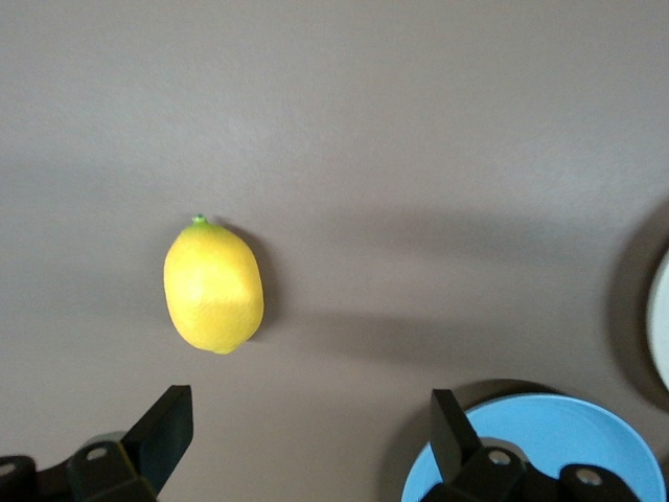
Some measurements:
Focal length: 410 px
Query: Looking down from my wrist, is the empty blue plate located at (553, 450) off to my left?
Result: No
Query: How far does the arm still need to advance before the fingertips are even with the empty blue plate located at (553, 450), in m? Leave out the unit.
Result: 0.138
